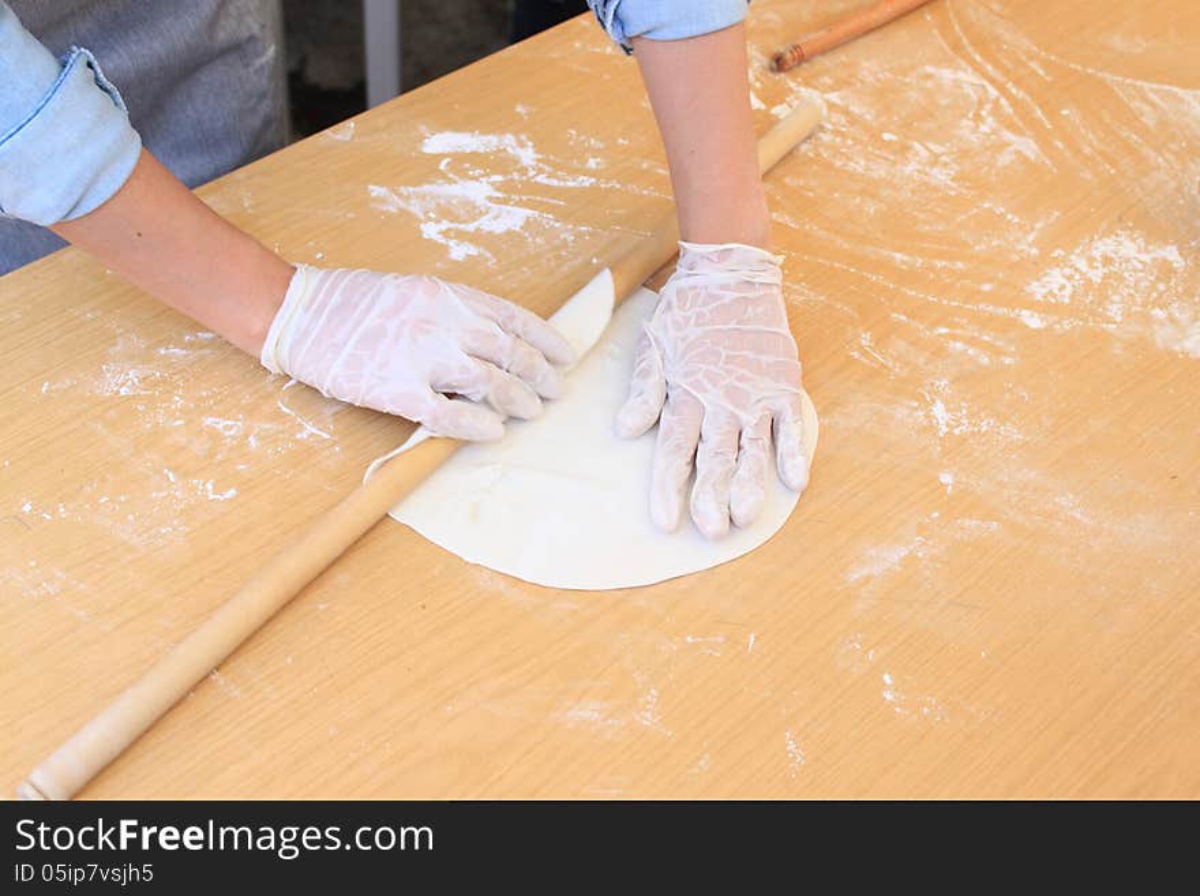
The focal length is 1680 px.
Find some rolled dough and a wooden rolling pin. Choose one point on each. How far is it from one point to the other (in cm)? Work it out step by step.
Rolled dough: at (576, 476), depth ≈ 100.9 cm
Wooden rolling pin: at (317, 546), depth ≈ 92.7 cm
Gap in the image plane ≈ 14.7 cm
Depth gap = 100.9 - 92.7 = 8.2 cm
Straight-line distance = √(gap in the image plane² + depth gap²) = √(14.7² + 8.2²) = 16.8 cm
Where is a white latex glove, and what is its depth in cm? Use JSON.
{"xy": [415, 349], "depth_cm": 100.9}
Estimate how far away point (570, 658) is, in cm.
91.6
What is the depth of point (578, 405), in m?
1.054
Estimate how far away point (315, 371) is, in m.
1.009
